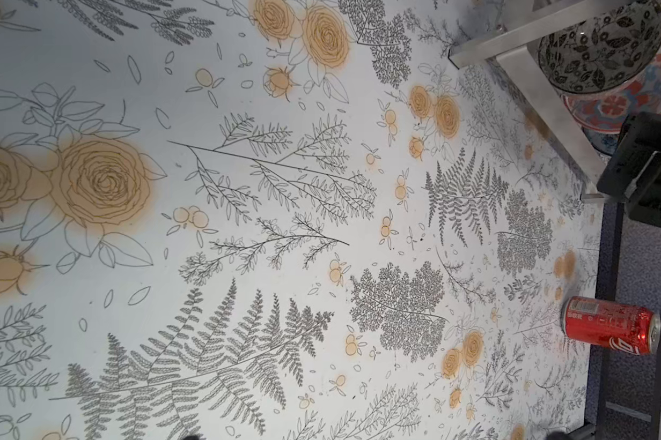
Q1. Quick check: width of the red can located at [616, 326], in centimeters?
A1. 6.1 centimeters, roughly.

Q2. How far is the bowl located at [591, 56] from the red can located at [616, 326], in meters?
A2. ~0.339 meters

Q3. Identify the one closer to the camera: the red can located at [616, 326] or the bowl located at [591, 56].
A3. Pretty sure it's the bowl.

